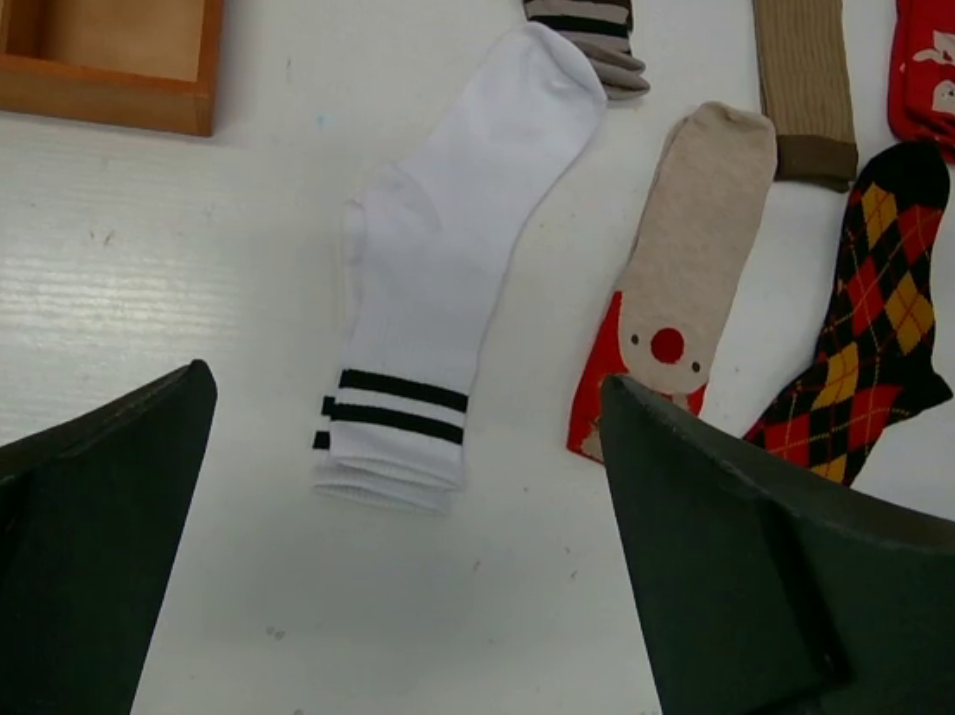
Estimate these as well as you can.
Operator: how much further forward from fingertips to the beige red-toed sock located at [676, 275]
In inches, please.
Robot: 7.9 inches
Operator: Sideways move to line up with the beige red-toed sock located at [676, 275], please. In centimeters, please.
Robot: right 15.5 centimeters
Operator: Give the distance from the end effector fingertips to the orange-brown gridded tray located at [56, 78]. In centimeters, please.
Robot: 25.1 centimeters
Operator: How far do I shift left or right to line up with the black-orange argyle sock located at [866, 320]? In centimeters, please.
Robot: right 30.2 centimeters
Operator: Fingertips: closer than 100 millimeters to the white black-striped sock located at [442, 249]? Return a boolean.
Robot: false
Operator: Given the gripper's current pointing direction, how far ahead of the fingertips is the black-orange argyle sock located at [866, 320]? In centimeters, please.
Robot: 20.7 centimeters
